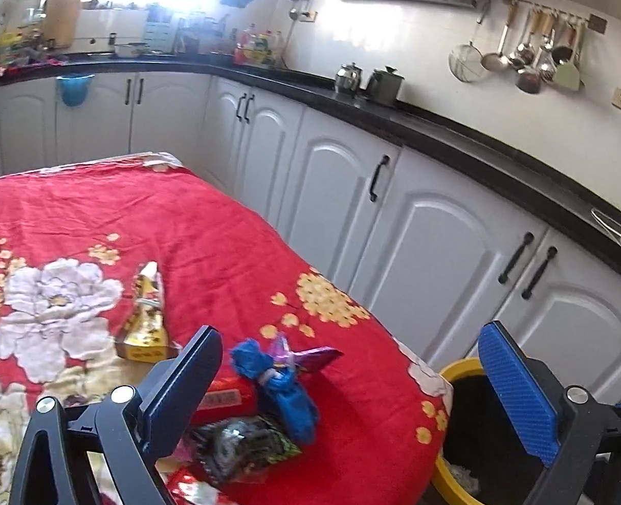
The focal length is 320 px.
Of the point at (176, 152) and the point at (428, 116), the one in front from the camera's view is the point at (428, 116).
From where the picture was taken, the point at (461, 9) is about 91 cm away.
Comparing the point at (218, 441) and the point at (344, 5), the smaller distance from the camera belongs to the point at (218, 441).
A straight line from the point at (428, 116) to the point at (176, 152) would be 129 cm long.
